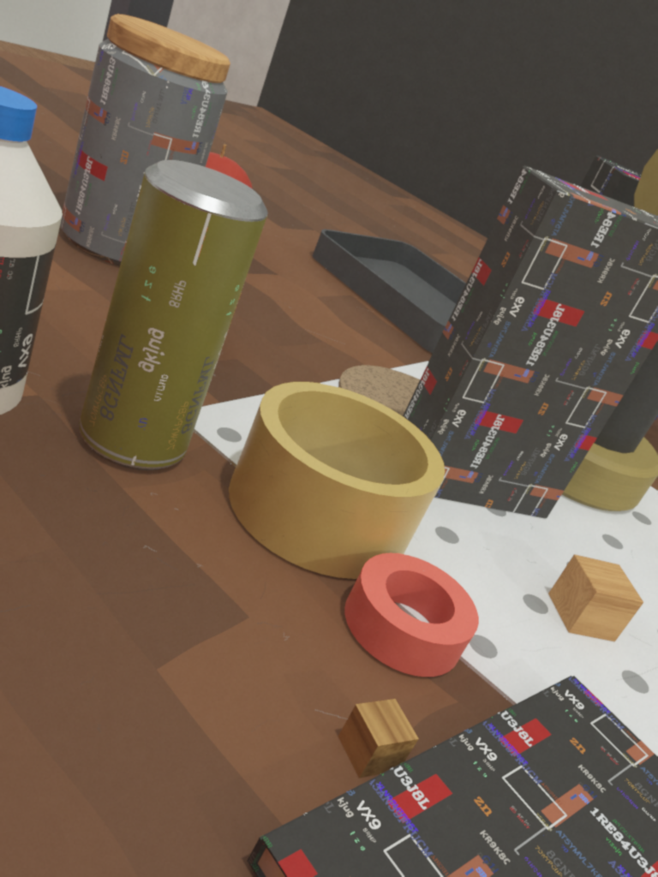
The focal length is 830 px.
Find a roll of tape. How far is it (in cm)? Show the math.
Location: (404, 632)
Edge pixels: (353, 586), (468, 644)
Span in the image = √((468 − 353)² + (644 − 586)²) = 129 px
Real span ≈ 5.2 cm
Distance from the camera = focal length × real span / span in the image = 830 × 5.2 / 129 = 33.5 cm
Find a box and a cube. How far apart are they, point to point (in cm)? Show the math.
Box: pixel (540, 344), depth ≈ 42.4 cm
Cube: pixel (377, 737), depth ≈ 28.0 cm
Offset in the image plane ≈ 17.6 cm
Depth offset = 42.4 − 28.0 = 14.4 cm
Straight-line distance = √(offset in the image plane² + depth offset²) = √(17.6² + 14.4²) = 22.7 cm
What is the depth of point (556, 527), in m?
0.492
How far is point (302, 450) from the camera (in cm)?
35.8
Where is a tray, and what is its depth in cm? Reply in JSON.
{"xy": [400, 273], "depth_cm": 81.9}
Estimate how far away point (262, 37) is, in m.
4.636
